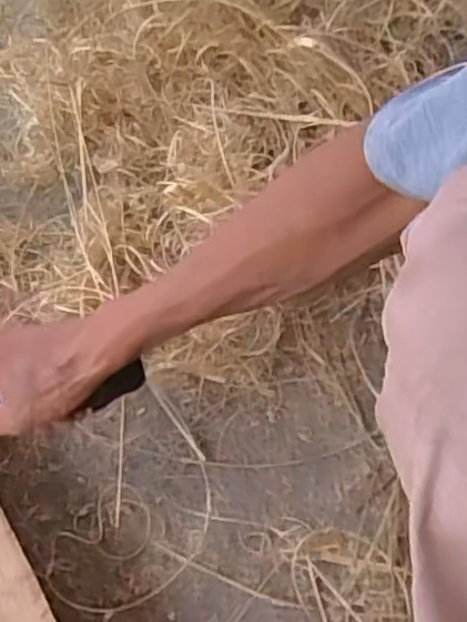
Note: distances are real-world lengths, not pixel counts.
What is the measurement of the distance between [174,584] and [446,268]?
46.4 cm

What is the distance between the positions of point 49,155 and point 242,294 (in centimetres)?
46.4

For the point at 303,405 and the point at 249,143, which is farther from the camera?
the point at 249,143

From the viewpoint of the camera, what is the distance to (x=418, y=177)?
0.375 m

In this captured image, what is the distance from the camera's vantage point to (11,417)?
495 millimetres

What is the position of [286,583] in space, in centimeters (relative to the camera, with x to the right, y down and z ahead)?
(3.9, 20.8, 59.2)

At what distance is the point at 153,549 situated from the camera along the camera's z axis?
603mm

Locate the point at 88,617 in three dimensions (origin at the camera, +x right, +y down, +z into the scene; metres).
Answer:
(-0.112, 0.232, 0.571)

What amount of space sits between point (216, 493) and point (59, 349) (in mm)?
213

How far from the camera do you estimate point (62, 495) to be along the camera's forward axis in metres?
0.633

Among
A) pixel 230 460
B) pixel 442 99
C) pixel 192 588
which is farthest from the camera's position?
pixel 230 460

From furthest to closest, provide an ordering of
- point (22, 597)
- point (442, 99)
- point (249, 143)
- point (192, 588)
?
point (249, 143)
point (192, 588)
point (22, 597)
point (442, 99)

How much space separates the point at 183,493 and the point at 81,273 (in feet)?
0.786

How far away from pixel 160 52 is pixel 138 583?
0.577 metres

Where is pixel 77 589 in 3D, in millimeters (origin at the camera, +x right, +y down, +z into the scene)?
(-123, 217, 583)

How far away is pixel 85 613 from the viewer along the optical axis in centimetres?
57.2

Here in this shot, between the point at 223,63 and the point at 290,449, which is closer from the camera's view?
the point at 290,449

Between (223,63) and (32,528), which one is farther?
(223,63)

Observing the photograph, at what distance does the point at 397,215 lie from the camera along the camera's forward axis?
1.395 feet

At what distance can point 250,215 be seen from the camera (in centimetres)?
44.8

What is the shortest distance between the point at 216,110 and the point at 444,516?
2.276ft

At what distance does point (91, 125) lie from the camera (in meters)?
0.857

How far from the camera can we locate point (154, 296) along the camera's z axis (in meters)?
0.477
